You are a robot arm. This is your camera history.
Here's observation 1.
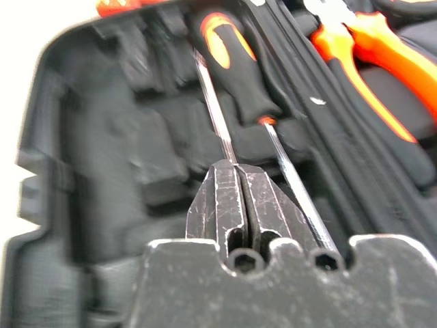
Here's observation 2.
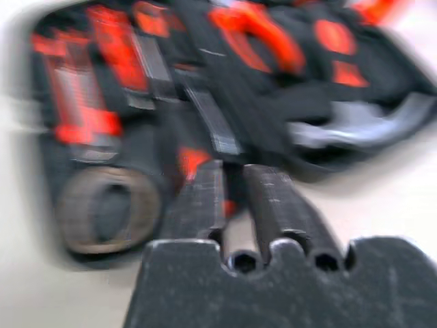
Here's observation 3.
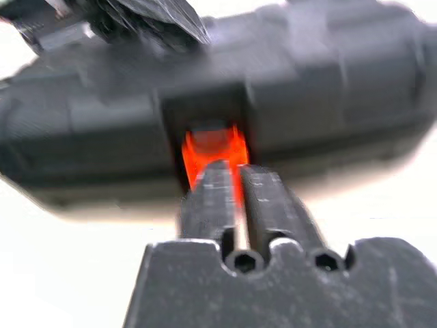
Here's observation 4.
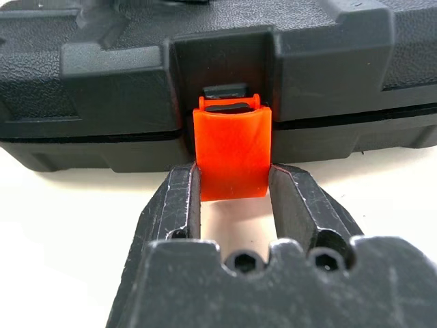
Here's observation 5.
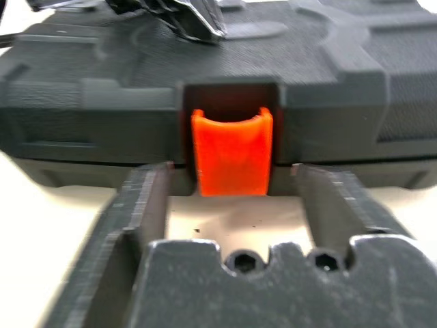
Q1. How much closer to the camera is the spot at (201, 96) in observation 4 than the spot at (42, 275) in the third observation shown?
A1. 1.2 inches

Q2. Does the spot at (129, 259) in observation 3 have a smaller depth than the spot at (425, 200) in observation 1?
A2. no

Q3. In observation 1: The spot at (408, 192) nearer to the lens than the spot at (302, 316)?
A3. no

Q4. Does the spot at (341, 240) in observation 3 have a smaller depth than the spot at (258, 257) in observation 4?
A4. no

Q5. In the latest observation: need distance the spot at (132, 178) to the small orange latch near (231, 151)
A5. 1.4 inches

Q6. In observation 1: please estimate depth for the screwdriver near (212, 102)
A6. 5.5 inches

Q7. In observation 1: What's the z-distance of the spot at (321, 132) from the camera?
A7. 4.8 inches

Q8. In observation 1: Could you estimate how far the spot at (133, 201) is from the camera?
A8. 5.1 inches

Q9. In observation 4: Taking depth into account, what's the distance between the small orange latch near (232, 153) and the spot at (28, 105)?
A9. 3.1 inches

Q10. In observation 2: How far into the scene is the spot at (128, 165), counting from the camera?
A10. 7.0 inches

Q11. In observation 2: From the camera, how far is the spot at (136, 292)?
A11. 1.9 inches

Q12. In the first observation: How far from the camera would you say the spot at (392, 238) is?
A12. 2.2 inches

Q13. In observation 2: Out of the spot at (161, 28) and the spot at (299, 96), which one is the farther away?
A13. the spot at (161, 28)

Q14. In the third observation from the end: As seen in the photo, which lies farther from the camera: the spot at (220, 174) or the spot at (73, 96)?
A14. the spot at (73, 96)

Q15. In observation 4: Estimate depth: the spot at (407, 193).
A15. 4.6 inches

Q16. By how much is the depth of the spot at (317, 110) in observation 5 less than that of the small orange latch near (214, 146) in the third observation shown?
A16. 0.9 inches

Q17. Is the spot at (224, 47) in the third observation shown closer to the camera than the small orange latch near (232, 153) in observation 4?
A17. no

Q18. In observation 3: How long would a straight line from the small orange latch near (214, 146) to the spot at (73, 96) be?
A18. 2.7 inches

